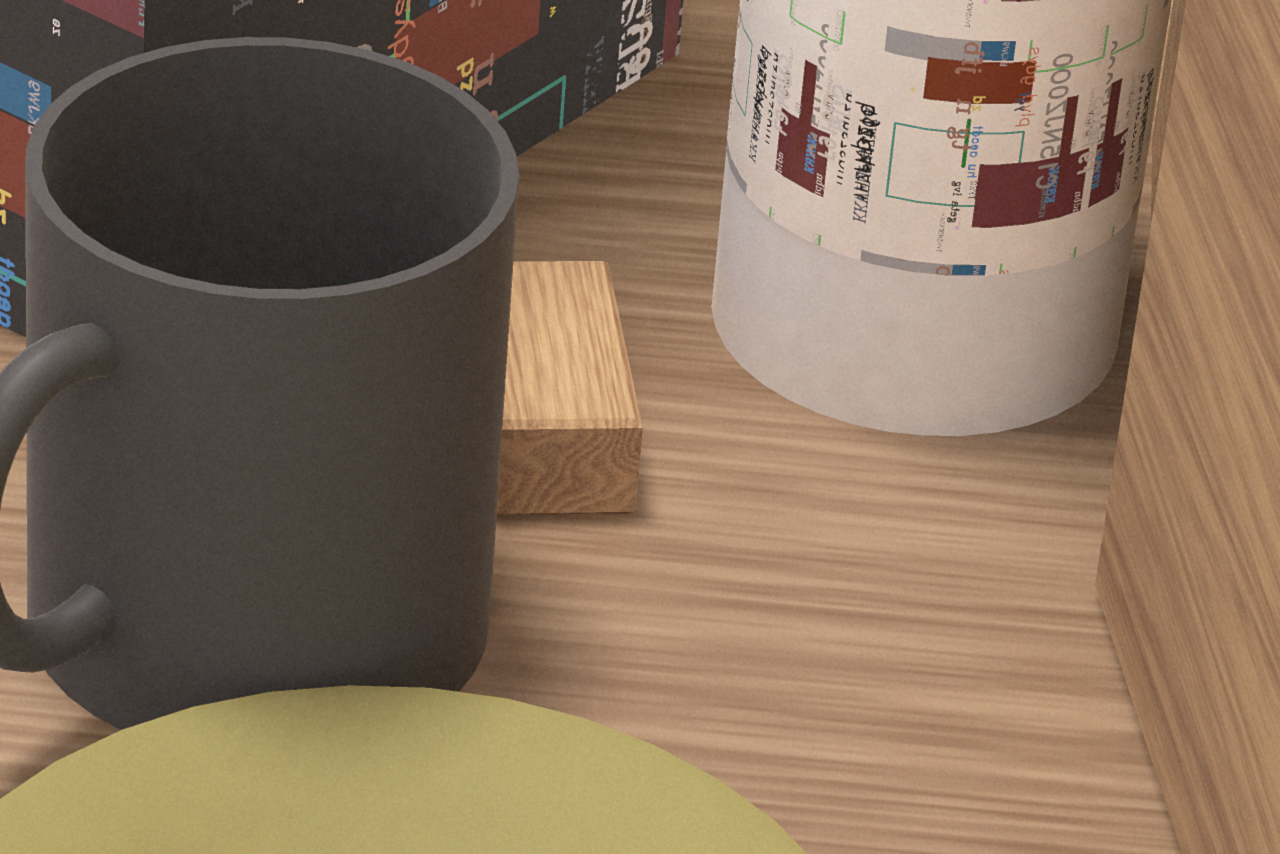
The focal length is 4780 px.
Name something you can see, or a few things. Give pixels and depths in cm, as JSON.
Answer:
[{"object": "block", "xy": [567, 396], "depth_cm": 95.7}]

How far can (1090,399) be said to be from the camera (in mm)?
1011

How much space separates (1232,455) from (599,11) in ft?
0.905

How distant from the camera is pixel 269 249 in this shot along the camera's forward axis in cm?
93.1

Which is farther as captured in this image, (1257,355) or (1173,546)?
(1173,546)

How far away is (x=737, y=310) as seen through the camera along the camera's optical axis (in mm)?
1008

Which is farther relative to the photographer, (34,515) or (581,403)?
(581,403)

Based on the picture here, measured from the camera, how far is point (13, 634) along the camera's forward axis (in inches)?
33.88

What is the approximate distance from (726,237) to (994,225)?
6.8cm

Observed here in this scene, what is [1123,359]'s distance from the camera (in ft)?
3.361

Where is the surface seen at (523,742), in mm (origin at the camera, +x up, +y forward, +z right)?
(-58, 874, -21)

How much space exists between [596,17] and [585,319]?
0.394 ft

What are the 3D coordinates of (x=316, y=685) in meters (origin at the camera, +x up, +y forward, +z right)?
(-0.048, 0.886, -0.060)

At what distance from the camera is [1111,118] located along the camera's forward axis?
966mm

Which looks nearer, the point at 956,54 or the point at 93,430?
the point at 93,430

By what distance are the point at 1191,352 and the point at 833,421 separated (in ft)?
0.453

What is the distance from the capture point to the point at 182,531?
2.838 ft

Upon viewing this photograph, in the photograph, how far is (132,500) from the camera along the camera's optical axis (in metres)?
0.866
